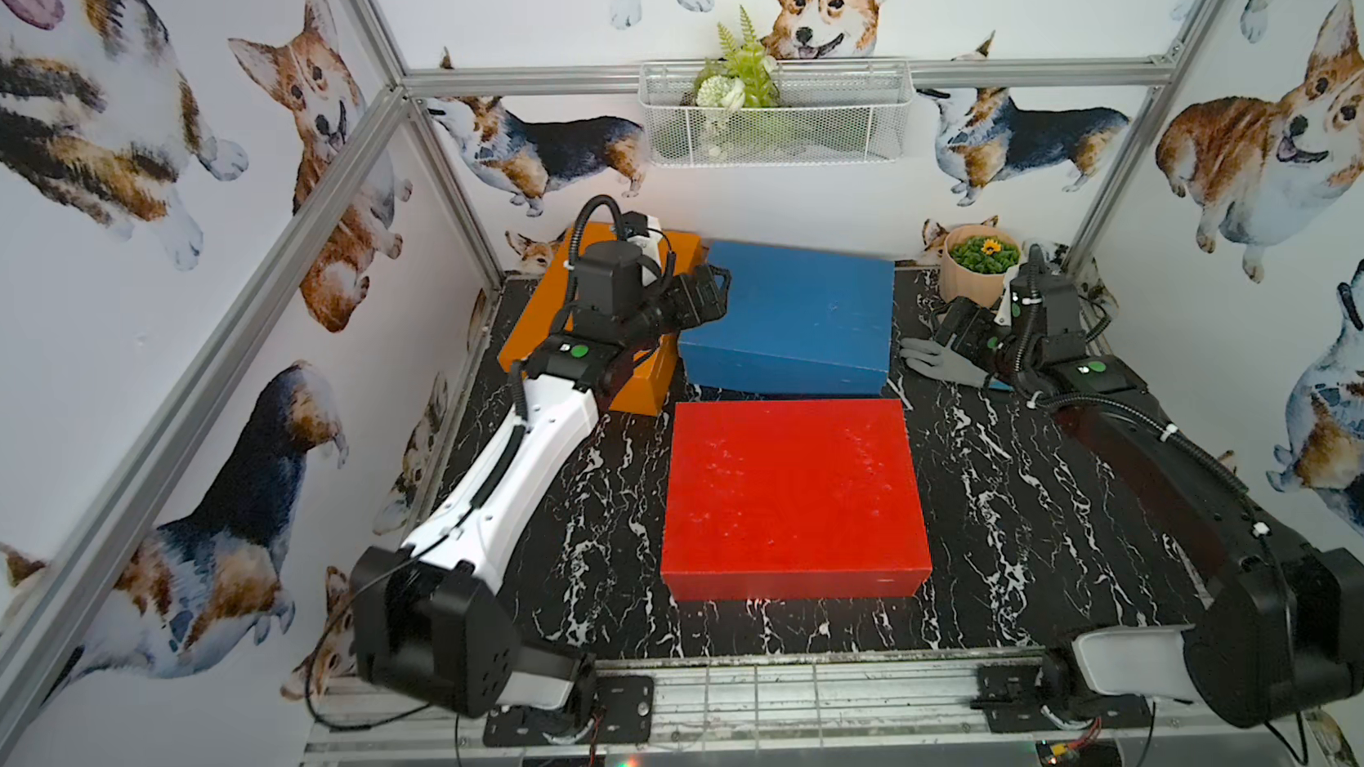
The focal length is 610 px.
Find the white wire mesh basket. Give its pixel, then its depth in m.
(697, 112), 0.854 m
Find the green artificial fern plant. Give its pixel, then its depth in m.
(743, 78), 0.840 m
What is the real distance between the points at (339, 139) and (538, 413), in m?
0.580
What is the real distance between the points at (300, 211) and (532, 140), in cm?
39.6
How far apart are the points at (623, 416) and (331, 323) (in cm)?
43.2
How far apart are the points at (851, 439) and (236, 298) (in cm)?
74.1
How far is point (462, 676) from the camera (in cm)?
41.2
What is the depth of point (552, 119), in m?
1.015
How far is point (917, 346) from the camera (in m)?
1.095
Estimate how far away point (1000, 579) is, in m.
0.853
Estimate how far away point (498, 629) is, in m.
0.442
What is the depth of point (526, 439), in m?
0.497
